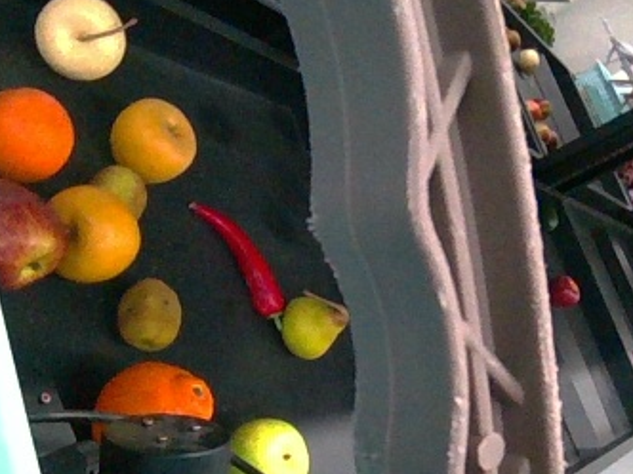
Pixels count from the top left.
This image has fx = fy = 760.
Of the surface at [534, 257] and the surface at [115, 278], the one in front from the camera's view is the surface at [534, 257].
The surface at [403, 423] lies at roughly 6 cm from the camera.
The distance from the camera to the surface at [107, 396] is 59 cm.
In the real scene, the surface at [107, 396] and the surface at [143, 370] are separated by 3 cm, point to point.
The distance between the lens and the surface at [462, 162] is 7 cm.
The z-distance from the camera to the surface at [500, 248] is 7 cm.
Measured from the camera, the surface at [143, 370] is 60 cm away.
